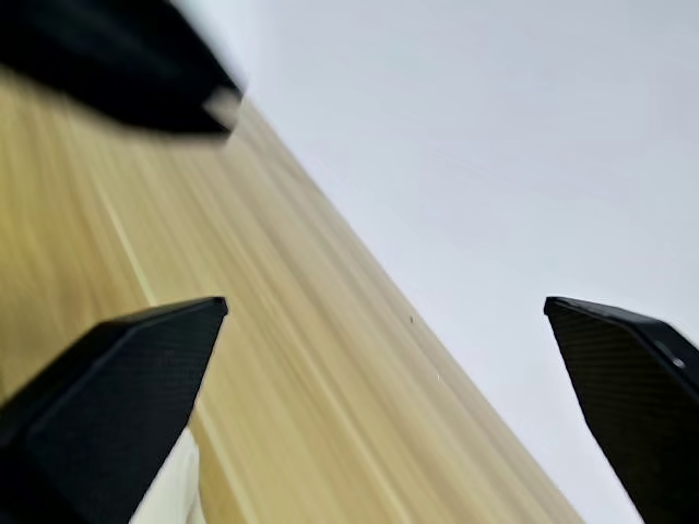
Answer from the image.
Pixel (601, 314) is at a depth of 70 mm.
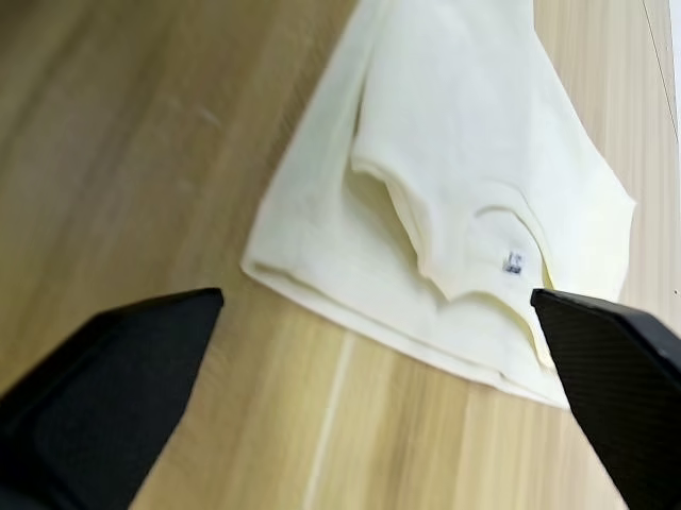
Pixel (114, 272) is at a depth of 103 mm.
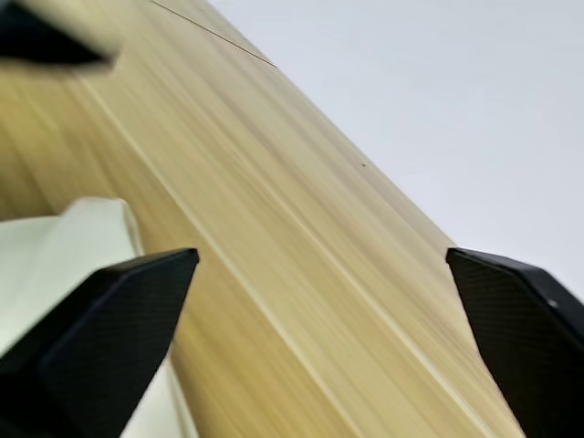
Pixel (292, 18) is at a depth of 551 mm.
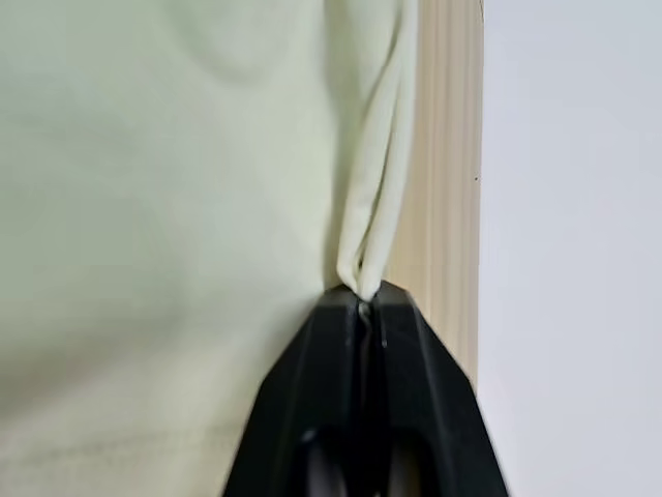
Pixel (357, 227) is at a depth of 86 mm.
